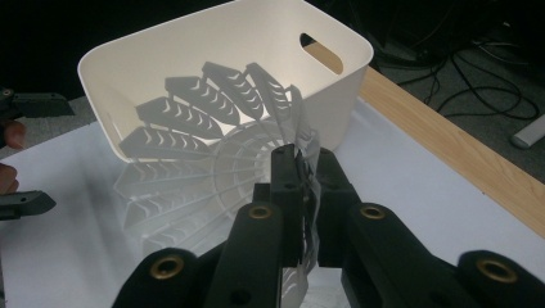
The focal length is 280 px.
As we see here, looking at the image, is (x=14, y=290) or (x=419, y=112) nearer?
(x=14, y=290)

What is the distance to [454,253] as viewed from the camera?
0.300m

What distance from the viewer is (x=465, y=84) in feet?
4.643

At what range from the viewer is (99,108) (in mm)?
247

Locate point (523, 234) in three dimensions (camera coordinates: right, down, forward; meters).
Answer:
(0.282, 0.091, 0.311)

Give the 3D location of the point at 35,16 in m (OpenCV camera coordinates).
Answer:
(-0.762, -0.444, 0.896)

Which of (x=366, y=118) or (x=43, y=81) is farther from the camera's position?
(x=43, y=81)

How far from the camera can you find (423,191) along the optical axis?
34.5 centimetres

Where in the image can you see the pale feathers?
[212, 159]

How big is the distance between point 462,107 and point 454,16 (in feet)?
1.349

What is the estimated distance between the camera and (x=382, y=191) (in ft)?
1.135

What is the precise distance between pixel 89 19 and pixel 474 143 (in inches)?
46.63

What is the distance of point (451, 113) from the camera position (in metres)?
1.299

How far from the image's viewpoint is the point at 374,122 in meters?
0.414

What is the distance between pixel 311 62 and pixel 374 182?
0.585 ft

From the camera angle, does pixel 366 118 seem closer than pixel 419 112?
Yes

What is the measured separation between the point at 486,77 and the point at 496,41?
0.359 metres

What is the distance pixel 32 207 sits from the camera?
0.205 m
